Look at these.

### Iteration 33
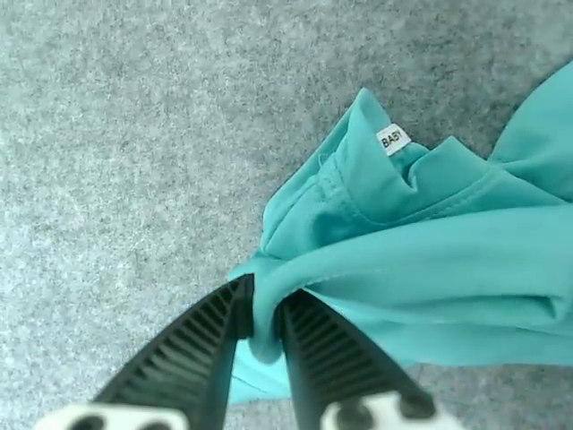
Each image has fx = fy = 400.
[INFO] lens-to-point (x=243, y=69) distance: 19 centimeters

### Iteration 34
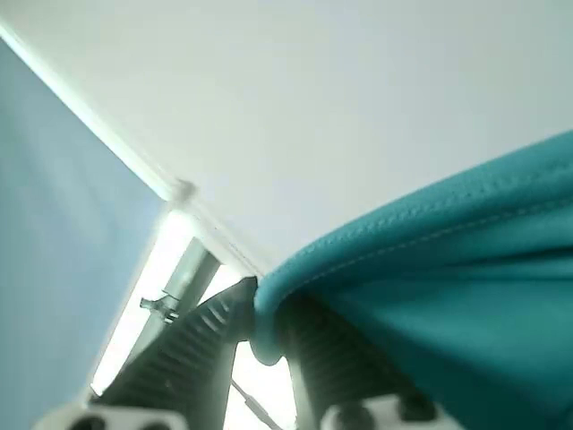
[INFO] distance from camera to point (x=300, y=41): 52 centimeters
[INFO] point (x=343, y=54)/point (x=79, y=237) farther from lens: Point (x=79, y=237)

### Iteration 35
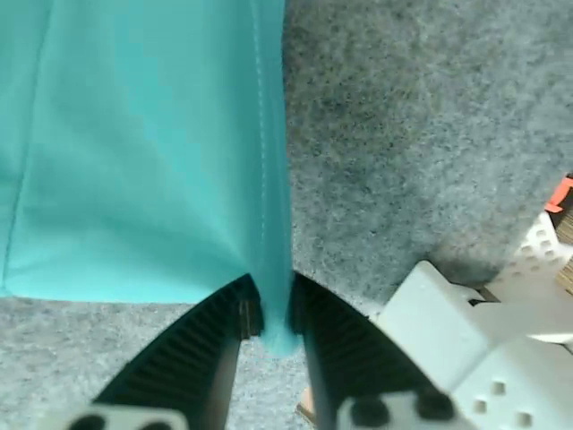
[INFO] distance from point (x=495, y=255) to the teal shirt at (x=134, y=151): 16 centimeters
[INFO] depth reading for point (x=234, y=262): 15 centimeters

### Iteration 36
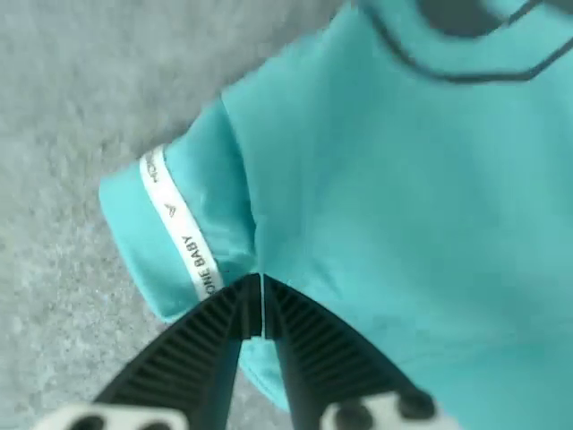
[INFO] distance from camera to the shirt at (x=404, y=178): 15 centimeters
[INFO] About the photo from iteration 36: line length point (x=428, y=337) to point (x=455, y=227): 4 centimeters
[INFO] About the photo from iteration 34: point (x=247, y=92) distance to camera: 53 centimeters
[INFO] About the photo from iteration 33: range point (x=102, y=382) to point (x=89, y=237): 8 centimeters
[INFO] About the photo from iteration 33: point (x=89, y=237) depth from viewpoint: 21 centimeters
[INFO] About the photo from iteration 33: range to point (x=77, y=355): 22 centimeters
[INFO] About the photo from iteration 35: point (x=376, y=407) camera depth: 7 centimeters
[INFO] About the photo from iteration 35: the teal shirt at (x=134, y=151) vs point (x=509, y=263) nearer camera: The teal shirt at (x=134, y=151)
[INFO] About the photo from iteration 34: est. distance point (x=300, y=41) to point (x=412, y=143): 20 centimeters
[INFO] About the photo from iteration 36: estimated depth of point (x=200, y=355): 9 centimeters
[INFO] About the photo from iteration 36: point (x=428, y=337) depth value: 15 centimeters
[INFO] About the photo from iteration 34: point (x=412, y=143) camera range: 46 centimeters
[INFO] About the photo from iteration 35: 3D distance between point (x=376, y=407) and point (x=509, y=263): 14 centimeters
